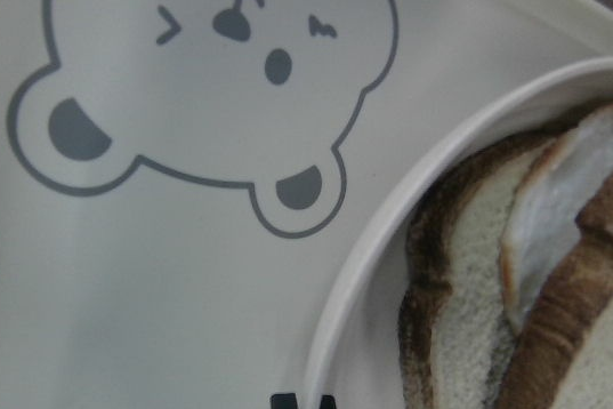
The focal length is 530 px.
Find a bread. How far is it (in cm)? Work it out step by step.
Position in the image: (456, 339)
Edges: (404, 298), (503, 315)
Size in the image = √((503 - 404)² + (315 - 298)²) = 100 px
Physical size ≈ 3.1 cm
Distance = focal length × physical size / size in the image = 530 × 3.1 / 100 = 16.4 cm
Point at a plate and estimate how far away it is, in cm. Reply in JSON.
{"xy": [354, 352], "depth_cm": 17.1}
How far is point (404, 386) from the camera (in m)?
0.177
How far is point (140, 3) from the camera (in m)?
0.143
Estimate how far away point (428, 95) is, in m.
0.188
